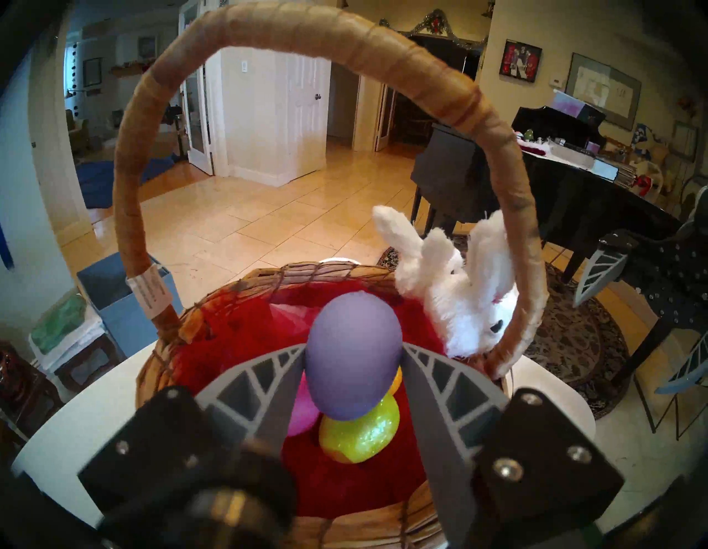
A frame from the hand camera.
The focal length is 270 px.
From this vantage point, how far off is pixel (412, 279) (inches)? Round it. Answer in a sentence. The distance from the camera to pixel (412, 279) is 8 in.
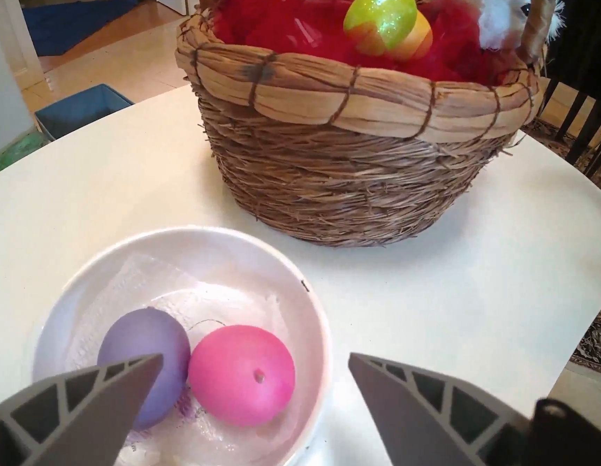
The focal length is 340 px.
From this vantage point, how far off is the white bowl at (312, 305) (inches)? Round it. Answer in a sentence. The distance from the camera to the white bowl at (312, 305) is 6 in.
